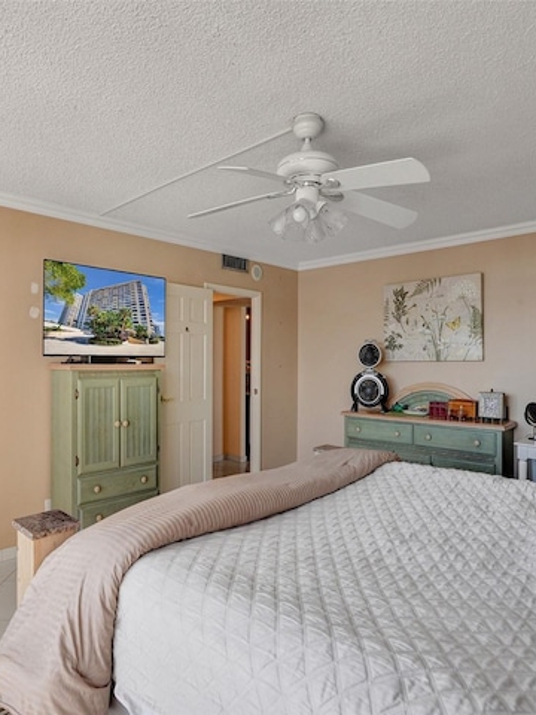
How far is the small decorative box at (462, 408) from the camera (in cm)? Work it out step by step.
Endpoints: (448, 410), (477, 410)
True size ≈ 24.7 cm
Size in pixels = 477 - 448 = 29 px
Focal length ≈ 470 px
Distance = focal length * true size / size in pixels = 470 * 24.7 / 29 = 400.3 cm
